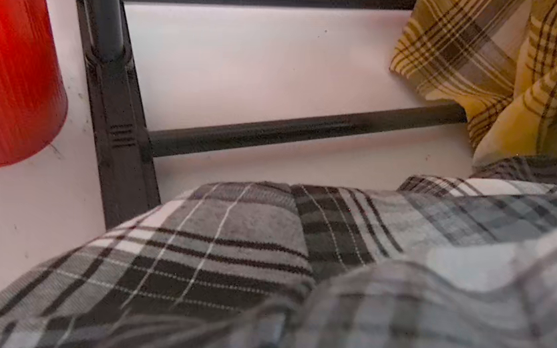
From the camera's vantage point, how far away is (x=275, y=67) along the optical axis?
0.457m

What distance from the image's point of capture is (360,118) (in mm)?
407

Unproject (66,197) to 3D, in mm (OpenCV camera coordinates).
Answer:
(-149, 17, 343)

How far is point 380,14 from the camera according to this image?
53.8cm

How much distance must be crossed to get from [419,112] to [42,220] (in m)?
0.328

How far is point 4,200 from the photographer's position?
334 millimetres

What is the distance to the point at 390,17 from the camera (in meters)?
0.539

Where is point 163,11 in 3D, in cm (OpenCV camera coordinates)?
(-10.7, -14.6, 45.5)

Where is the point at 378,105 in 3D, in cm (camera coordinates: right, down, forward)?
(10.8, -6.6, 46.3)

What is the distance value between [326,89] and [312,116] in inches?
1.56

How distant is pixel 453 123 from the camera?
45.0cm

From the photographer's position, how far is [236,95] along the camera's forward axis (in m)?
0.428

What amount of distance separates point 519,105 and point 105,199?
0.307 m

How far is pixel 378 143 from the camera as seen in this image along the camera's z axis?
1.432 feet

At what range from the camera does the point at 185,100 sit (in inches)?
16.21
